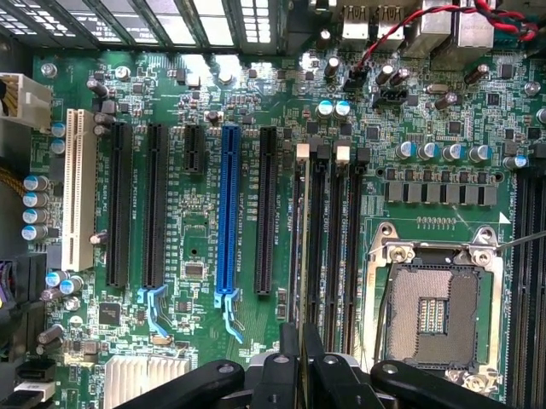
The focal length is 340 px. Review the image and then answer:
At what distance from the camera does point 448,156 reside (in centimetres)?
18.3

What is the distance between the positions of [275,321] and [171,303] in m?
0.059

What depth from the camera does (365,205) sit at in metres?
0.188

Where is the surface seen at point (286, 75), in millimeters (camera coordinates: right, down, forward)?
(8, -75, 189)

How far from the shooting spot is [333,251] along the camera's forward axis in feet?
0.615

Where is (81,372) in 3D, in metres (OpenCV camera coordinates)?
(-0.110, 0.095, 0.191)

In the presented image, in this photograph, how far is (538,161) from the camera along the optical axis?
7.18 inches

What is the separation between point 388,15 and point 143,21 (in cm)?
12.3

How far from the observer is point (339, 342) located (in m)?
0.187

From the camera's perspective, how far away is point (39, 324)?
0.186m

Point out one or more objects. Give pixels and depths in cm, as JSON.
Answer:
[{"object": "motherboard", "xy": [204, 256], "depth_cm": 19.0}]

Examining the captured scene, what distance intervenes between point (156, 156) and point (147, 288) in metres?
0.072

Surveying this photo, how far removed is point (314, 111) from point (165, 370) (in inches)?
6.58

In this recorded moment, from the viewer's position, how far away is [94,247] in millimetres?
189

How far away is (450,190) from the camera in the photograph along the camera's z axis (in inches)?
7.15
